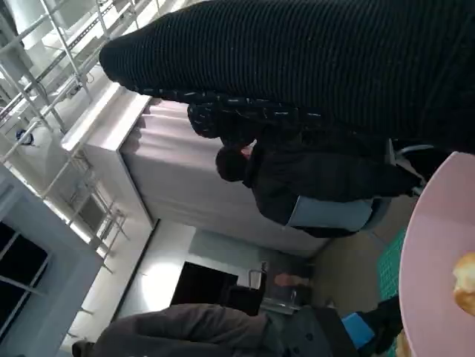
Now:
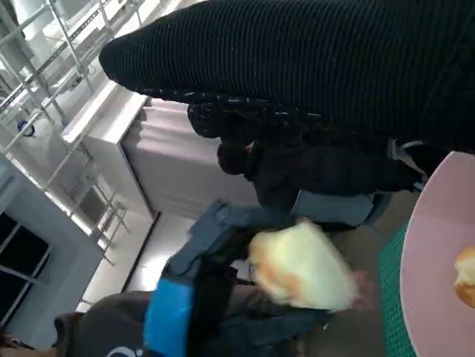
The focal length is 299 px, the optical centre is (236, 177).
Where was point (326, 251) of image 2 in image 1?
moved
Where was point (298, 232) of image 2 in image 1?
moved
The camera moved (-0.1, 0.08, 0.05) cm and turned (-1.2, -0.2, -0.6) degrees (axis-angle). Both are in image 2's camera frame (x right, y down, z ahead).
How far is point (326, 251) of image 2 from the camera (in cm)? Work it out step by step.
In image 1: it moved, so can't triangulate
Estimated depth ≈ 15.1 cm
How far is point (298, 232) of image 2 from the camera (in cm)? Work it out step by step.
In image 1: it moved, so can't triangulate
Estimated depth ≈ 15.2 cm
